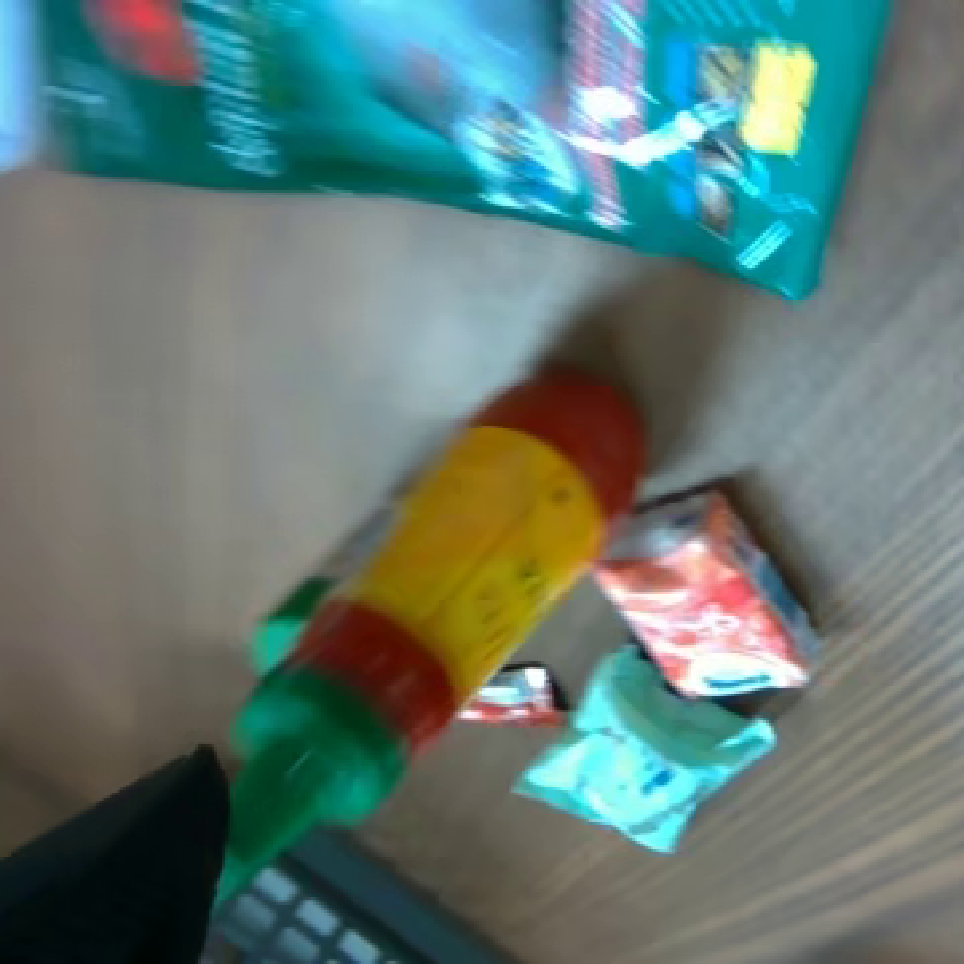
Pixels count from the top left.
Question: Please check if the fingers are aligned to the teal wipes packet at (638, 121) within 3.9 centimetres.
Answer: no

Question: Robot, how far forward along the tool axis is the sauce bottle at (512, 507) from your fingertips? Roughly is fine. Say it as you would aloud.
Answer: fourteen centimetres

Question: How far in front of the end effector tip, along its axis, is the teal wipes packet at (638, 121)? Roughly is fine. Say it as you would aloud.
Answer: sixteen centimetres

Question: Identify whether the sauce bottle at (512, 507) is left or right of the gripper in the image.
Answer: left

